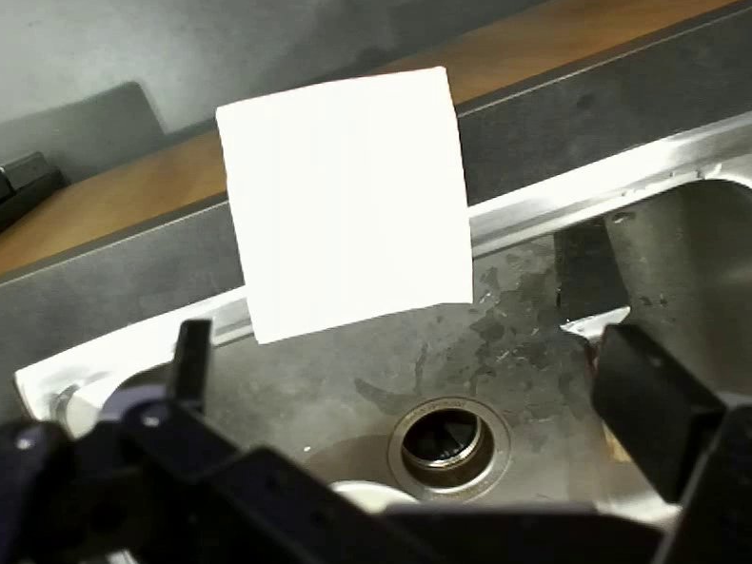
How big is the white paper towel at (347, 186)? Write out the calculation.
Physical size ≈ 15.0 cm
Edges: (328, 82), (371, 316)
Size in the image = √((371 − 328)² + (316 − 82)²) = 238 px
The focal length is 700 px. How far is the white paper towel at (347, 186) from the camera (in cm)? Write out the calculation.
Depth = focal length × physical size / size in the image = 700 × 15.0 / 238 = 44.1 cm
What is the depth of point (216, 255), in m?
0.448
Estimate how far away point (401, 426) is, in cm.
64.3
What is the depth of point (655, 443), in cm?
13.6
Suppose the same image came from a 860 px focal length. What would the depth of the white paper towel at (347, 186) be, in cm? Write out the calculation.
Depth = focal length × physical size / size in the image = 860 × 15.0 / 238 = 54.2 cm
